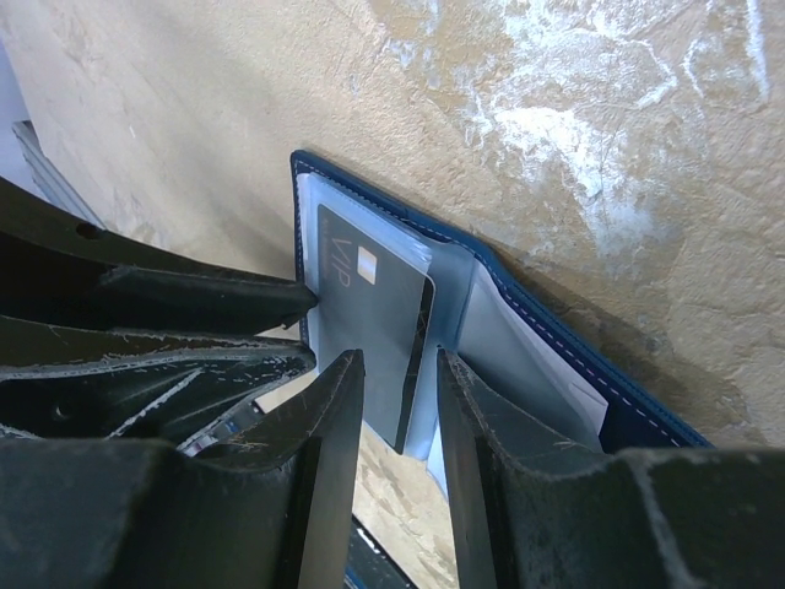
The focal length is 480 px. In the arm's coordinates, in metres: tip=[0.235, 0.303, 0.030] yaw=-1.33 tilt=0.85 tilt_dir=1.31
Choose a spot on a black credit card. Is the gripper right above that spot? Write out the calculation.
Black credit card: pixel (374, 295)
Where the gripper would land: (413, 350)
Error right in the image ≈ -0.017 m
Error up in the image ≈ 0.014 m
Image right, in the arm's axes = (cos(yaw), sin(yaw)) = (cos(-1.33), sin(-1.33)) = (0.238, -0.971)
Image up, in the arm's axes = (-sin(yaw), cos(yaw)) = (0.971, 0.238)
Move = error right · image right + error up · image up = -0.017 · (0.238, -0.971) + 0.014 · (0.971, 0.238) = (0.010, 0.020) m
New position = tip + move = (0.235, 0.303) + (0.010, 0.020) = (0.245, 0.323) m
Length of the move = √(0.010² + 0.020²) = 0.022 m
Lined up (within 0.02 m)? 0.022 ≥ 0.02, so no
